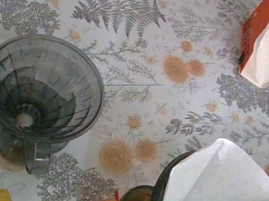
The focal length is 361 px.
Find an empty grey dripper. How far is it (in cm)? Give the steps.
Position in the image: (41, 91)
Edges: (1, 155), (69, 43)
Span in pixels = √((69 − 1)² + (155 − 43)²) = 131 px
True span ≈ 12.3 cm
Depth = focal length × true span / span in pixels = 361 × 12.3 / 131 = 33.9 cm
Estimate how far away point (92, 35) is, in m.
0.48
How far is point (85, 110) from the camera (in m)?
0.34
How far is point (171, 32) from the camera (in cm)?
57.0
